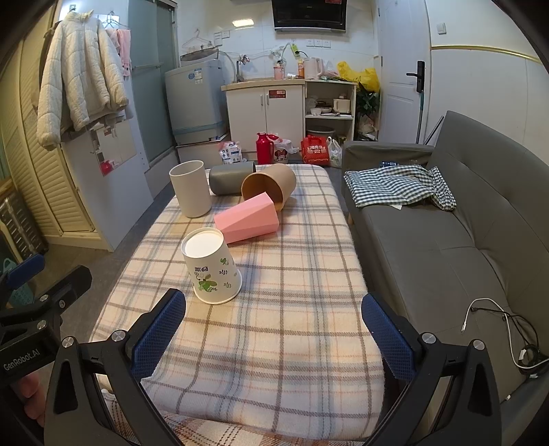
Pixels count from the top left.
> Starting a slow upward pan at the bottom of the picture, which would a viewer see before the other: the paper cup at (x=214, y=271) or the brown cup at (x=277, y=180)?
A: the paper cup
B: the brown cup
A
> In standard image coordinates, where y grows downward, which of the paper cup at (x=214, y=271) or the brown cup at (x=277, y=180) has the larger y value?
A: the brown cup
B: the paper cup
B
